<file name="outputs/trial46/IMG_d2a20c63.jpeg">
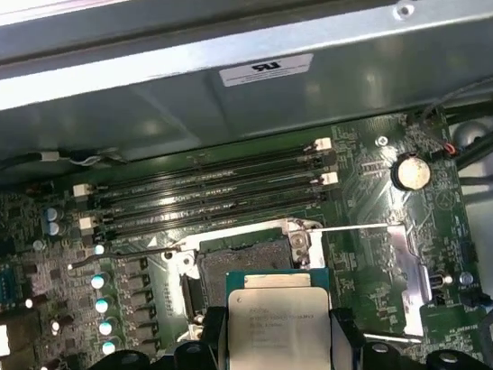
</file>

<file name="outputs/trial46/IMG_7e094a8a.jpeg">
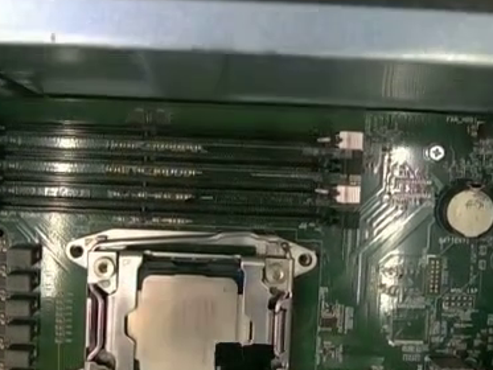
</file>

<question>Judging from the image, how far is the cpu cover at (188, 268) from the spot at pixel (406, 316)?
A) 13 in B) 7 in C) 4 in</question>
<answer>C) 4 in</answer>
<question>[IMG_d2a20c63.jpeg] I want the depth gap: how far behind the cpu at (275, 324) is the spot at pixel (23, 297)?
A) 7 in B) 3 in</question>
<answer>B) 3 in</answer>
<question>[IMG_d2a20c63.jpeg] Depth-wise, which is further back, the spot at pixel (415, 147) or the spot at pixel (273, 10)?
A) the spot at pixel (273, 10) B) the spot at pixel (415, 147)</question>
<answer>B) the spot at pixel (415, 147)</answer>
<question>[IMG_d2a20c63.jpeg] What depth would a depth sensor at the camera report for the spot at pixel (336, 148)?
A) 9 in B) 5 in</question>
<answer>A) 9 in</answer>
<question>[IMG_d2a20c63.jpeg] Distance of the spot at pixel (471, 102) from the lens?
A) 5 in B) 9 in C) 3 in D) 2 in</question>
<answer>B) 9 in</answer>
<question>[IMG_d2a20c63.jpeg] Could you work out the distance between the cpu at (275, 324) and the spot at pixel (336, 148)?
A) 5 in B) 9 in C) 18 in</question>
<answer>A) 5 in</answer>
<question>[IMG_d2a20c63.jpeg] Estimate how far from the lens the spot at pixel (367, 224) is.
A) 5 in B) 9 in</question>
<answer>B) 9 in</answer>
